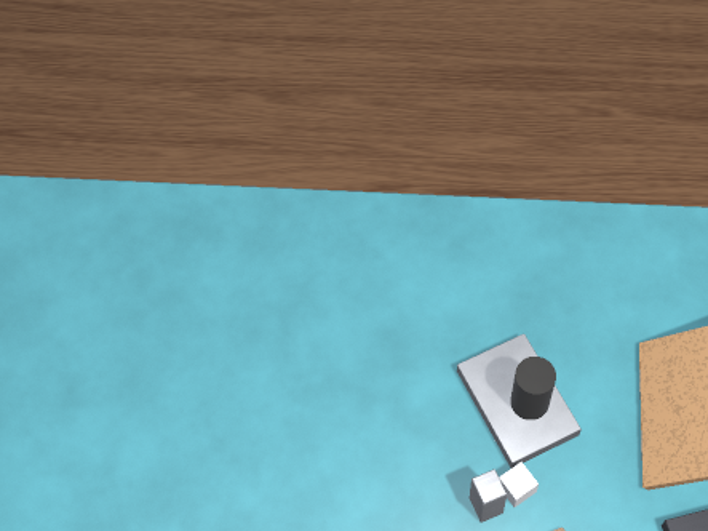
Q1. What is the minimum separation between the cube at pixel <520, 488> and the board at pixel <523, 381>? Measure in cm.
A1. 0.4 cm

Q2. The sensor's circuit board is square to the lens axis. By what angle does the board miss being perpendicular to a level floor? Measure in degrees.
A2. 62 deg

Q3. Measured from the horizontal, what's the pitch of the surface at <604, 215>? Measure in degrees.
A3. 0 deg

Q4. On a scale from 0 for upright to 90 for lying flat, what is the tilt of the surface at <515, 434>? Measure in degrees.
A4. 90 deg

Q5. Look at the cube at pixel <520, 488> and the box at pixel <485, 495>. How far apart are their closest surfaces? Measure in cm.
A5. 0.5 cm

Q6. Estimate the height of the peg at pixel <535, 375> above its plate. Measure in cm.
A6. 5.7 cm

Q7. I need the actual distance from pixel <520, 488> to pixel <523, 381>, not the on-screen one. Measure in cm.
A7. 8.8 cm

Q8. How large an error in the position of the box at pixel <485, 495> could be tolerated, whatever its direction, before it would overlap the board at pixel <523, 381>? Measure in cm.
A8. 2.4 cm

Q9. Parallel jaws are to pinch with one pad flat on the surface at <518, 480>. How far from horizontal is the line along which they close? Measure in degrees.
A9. 90 deg

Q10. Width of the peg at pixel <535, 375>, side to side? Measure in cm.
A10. 3.3 cm

